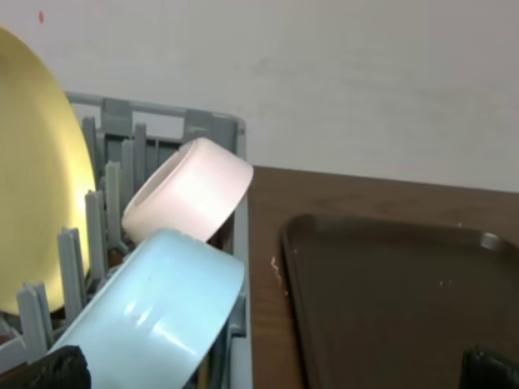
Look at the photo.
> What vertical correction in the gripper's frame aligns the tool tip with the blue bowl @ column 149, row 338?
down 3.6 cm
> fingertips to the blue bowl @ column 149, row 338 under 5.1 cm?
no
